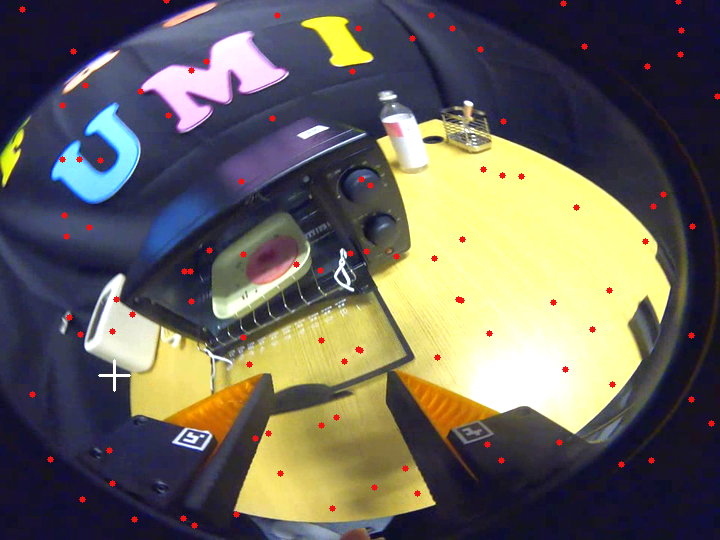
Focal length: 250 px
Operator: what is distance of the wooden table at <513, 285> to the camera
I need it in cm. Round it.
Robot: 26 cm.
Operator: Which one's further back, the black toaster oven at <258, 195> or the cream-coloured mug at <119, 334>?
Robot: The cream-coloured mug.
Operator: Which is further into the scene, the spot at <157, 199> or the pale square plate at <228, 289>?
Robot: The spot at <157, 199>.
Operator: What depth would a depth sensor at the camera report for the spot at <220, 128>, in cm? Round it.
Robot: 50 cm.
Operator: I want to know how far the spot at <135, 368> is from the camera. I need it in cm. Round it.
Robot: 33 cm.
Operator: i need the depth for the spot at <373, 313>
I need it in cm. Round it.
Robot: 30 cm.
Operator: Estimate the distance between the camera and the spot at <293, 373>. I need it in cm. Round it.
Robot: 28 cm.
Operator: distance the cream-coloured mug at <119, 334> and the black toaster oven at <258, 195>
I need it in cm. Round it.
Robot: 48 cm.
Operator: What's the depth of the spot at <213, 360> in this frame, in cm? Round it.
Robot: 31 cm.
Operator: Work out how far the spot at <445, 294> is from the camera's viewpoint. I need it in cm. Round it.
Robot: 29 cm.
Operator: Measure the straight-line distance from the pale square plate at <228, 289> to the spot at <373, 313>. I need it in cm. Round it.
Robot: 20 cm.
